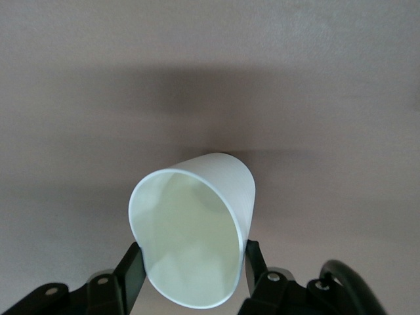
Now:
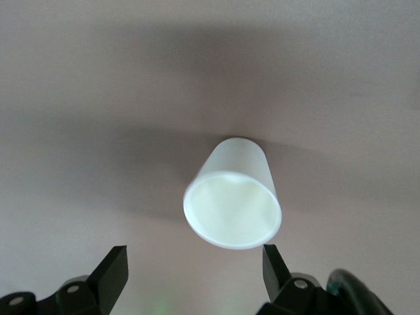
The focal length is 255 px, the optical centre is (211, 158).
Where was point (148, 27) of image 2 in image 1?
[94, 28]
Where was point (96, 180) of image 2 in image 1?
[44, 218]
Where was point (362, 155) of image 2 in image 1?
[361, 170]
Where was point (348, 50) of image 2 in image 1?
[333, 43]
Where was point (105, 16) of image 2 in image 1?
[43, 16]
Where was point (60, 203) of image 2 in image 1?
[0, 251]
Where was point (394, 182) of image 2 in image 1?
[403, 202]
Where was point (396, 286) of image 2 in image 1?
out of view
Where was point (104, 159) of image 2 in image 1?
[52, 192]
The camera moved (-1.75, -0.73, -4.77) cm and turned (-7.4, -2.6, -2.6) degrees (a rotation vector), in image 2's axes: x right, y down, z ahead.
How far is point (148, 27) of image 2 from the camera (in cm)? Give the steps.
In image 1: (94, 28)
Lens distortion: small
Corrected for the turn = (94, 28) rotated by (7.4, 2.6, 2.6) degrees = (106, -19)
Disparity in y = -19 - 27 = -46 px
Pixels from centre = -19 - 158 = -177 px
Depth = (focal length * move down - pixels from centre * move ahead) / disparity = (255 * (-0.73) - (-177) * (-4.77)) / (-46) = (-186.15 - 844.29) / (-46) = -1030.44 / (-46) = 22.4 cm
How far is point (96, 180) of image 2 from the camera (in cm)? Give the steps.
In image 1: (44, 218)
Lens distortion: small
Corrected for the turn = (44, 218) rotated by (7.4, 2.6, 2.6) degrees = (61, 176)
Disparity in x = 61 - 96 = -35 px
Pixels from centre = 61 - 211 = -150 px
Depth = (focal length * move right - pixels from centre * move ahead) / disparity = (255 * (-1.75) - (-150) * (-4.77)) / (-35) = (-446.25 - 715.5) / (-35) = -1161.75 / (-35) = 33.2 cm
